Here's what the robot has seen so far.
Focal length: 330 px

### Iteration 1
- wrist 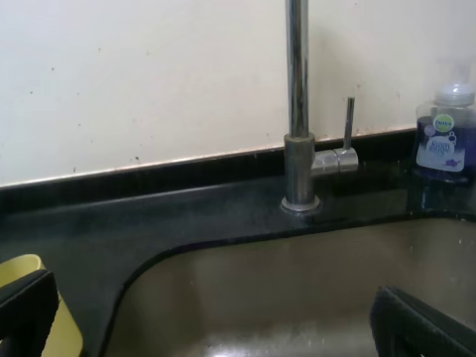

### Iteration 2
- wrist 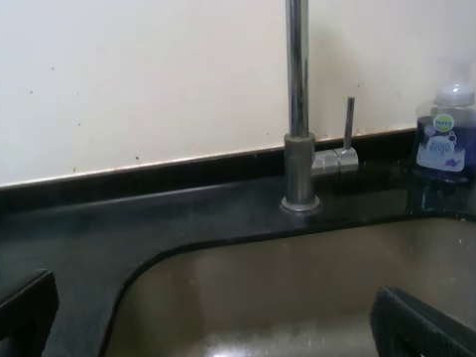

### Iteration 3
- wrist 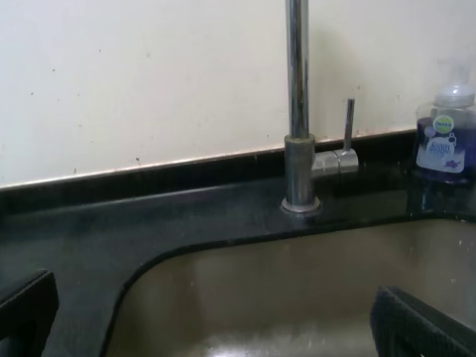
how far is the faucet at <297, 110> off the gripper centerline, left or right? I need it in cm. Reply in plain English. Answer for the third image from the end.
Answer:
About 9.1 cm right, I think.
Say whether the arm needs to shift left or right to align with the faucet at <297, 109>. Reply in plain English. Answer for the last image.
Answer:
Should be right.
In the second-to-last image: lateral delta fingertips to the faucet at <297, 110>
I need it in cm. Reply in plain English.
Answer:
About 9.1 cm right.
